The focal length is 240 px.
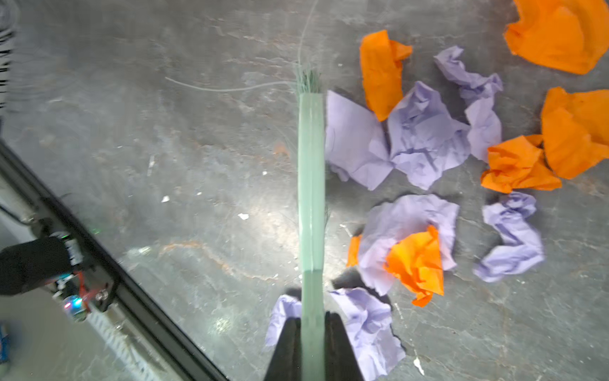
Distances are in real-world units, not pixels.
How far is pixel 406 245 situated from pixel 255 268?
164 millimetres

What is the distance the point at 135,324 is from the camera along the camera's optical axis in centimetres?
36.2

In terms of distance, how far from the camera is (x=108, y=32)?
0.311 m

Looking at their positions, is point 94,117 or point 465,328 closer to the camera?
point 465,328

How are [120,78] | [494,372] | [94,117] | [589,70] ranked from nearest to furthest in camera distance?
[589,70], [494,372], [120,78], [94,117]

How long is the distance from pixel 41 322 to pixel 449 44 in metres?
0.740

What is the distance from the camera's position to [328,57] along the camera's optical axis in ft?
0.712

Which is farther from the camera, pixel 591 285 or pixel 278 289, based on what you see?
pixel 278 289

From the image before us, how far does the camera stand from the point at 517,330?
189 millimetres

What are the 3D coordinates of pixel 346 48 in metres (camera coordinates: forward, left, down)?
(0.210, -0.038, -0.117)

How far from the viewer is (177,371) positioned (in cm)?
33.9

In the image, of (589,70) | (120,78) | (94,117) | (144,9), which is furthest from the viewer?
(94,117)

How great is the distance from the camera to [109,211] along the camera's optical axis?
13.92 inches

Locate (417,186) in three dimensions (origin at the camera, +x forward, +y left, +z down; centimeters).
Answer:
(20.3, -9.7, -0.3)

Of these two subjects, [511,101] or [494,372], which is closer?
[511,101]

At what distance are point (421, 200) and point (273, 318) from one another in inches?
7.77

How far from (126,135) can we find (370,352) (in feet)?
1.243

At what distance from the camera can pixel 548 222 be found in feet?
0.572

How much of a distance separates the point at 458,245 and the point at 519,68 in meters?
0.133

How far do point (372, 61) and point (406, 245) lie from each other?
0.144m

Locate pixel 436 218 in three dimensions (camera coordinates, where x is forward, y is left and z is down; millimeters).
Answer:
(201, -113, 22)

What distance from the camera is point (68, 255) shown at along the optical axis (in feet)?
1.192

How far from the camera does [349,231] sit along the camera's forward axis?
0.754ft
